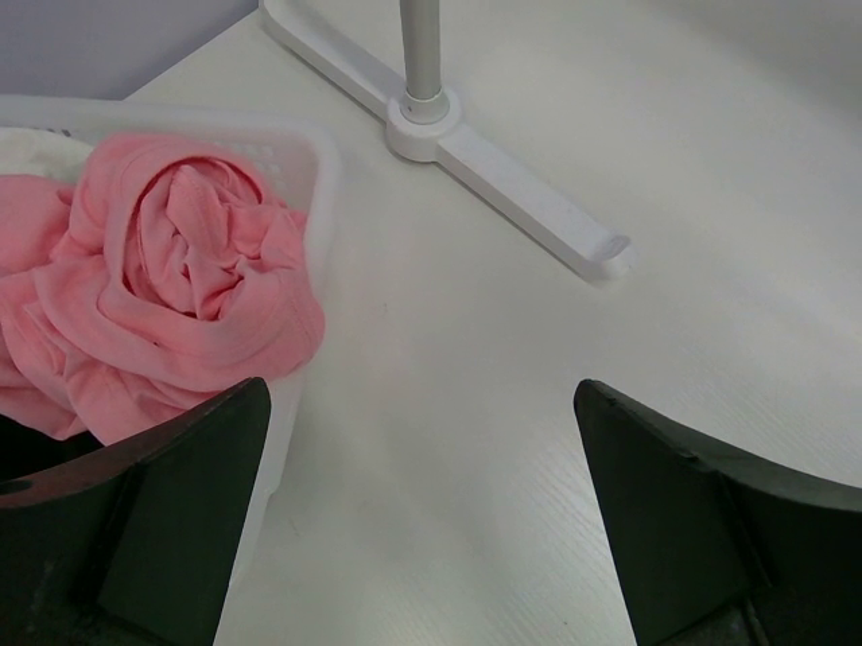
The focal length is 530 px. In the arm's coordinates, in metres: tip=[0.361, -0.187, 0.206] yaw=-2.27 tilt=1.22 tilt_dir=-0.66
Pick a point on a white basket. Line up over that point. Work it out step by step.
White basket: at (294, 154)
Going straight down, the gripper lands at: (460, 465)
Gap right in the image ≈ -0.089 m
Gap up in the image ≈ 0.165 m
Image right, in the arm's axes = (cos(yaw), sin(yaw)) = (cos(-2.27), sin(-2.27)) = (-0.644, -0.765)
Image up, in the arm's axes = (-sin(yaw), cos(yaw)) = (0.765, -0.644)
Move = gap right · image right + gap up · image up = -0.089 · (-0.644, -0.765) + 0.165 · (0.765, -0.644) = (0.184, -0.038) m
Target = tip + move = (0.361, -0.187) + (0.184, -0.038) = (0.545, -0.225) m
Length of the move = √(0.184² + (-0.038)²) = 0.188 m
Already lined up (within 0.02 m)? 0.188 ≥ 0.02, so no
